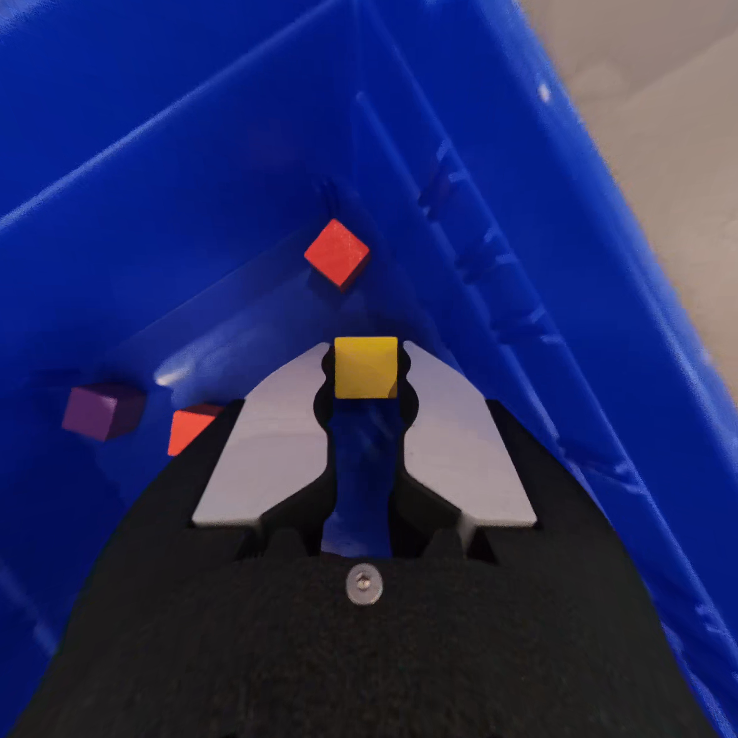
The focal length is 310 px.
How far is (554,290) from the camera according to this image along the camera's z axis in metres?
0.070

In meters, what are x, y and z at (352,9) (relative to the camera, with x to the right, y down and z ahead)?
(-0.004, -0.087, 0.075)

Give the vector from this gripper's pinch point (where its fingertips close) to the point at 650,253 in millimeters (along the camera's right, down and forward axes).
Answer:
(49, -10, -91)

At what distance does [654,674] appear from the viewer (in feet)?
0.142

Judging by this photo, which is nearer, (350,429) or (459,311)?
(459,311)

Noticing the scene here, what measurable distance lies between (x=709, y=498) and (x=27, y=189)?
16.8 centimetres

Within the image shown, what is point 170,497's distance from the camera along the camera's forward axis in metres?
0.066

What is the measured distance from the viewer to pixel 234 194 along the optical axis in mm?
109

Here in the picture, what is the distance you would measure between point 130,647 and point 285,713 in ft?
0.077

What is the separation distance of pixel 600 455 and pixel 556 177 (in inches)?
2.97

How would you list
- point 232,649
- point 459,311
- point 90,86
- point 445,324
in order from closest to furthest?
point 232,649, point 90,86, point 459,311, point 445,324

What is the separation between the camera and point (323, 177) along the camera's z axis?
127 millimetres

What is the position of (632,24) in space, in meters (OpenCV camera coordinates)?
(0.122, -0.160, 0.144)

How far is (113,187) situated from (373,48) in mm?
77

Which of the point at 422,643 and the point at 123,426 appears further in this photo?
the point at 123,426

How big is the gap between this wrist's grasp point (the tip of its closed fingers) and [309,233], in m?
0.063

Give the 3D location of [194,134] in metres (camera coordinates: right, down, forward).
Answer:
(-0.046, -0.062, 0.082)

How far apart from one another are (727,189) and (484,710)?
23.2cm

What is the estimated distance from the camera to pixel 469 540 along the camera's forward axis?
0.064 meters

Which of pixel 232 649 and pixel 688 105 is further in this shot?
pixel 688 105

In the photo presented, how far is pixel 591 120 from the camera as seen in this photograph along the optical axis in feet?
0.484

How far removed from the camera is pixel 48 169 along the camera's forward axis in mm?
72

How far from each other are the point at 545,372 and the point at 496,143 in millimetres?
60

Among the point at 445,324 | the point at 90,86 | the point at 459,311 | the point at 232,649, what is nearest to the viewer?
the point at 232,649

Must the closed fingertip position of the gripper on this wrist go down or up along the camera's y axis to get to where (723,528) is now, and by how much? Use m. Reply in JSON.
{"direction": "down", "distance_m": 0.043}

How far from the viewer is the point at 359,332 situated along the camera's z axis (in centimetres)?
15.4

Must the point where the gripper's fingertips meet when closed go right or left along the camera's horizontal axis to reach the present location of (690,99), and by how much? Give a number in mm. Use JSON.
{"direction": "right", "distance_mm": 153}
